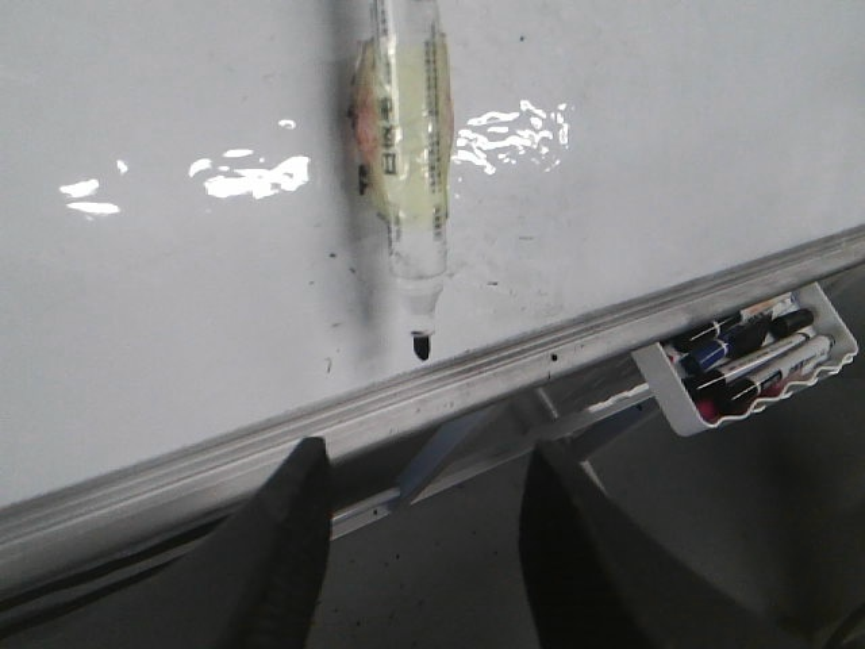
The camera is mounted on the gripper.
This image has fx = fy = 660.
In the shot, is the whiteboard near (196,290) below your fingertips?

No.

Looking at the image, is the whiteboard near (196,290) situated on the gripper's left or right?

Left, as far as I can tell.

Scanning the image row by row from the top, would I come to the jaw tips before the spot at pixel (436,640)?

Yes.

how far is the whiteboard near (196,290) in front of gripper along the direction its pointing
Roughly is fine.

7 cm.

